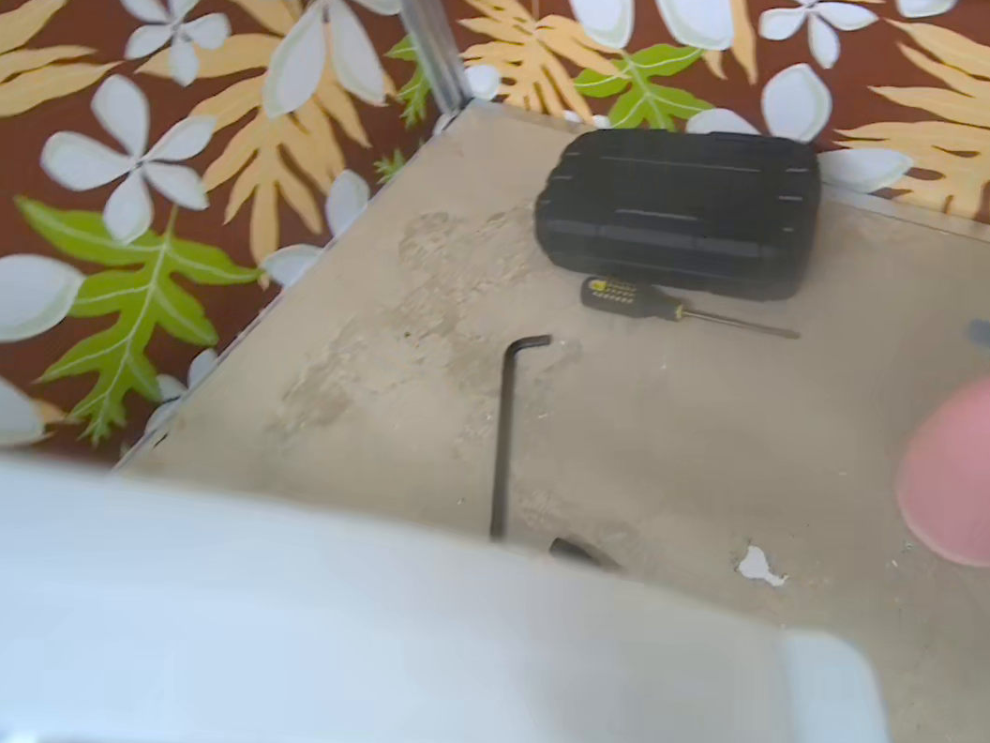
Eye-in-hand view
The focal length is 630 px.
Looking down the gripper's axis, how far ahead of the tips is the bottle at pixel (988, 463)? Give it in centimeters.
20 cm
Tell me whether the bottle at pixel (988, 463) is left or right of the end effector.
right
